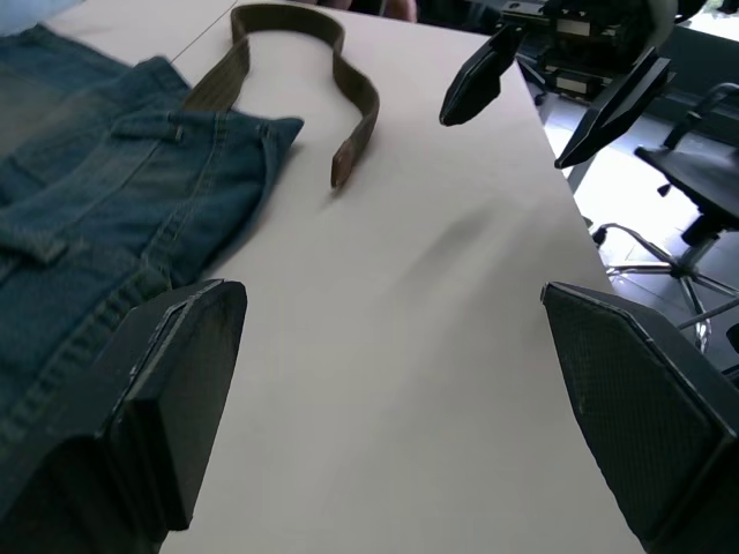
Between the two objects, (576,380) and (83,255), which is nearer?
(576,380)

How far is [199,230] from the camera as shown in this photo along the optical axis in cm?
25.9

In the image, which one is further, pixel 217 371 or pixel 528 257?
pixel 528 257

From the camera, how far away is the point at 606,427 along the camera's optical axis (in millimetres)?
77

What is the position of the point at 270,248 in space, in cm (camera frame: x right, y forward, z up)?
(-6.2, 29.2, 1.8)

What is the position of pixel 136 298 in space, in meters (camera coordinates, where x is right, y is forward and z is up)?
(-0.108, 0.213, -0.010)

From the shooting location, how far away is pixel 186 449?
0.067 meters

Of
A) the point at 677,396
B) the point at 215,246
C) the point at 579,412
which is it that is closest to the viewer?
the point at 677,396

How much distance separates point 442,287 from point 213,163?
0.177 meters

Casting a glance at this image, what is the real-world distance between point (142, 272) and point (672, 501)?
219mm

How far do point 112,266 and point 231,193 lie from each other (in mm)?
97

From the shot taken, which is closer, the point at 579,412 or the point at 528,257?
the point at 579,412

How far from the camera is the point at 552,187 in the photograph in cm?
38.5

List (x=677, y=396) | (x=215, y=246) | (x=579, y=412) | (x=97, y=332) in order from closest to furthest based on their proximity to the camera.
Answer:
(x=677, y=396)
(x=579, y=412)
(x=97, y=332)
(x=215, y=246)

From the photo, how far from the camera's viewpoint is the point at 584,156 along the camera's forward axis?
0.239 metres

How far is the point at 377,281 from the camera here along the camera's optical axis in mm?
280

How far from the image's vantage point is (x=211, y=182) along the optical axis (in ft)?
0.982

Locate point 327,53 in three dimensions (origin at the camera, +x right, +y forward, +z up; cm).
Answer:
(-4.7, 52.0, 25.5)

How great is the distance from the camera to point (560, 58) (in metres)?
0.262

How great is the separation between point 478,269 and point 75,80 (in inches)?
15.30

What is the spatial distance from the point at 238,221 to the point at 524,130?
309mm

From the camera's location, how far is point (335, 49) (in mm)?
449

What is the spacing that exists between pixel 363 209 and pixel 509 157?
166 mm
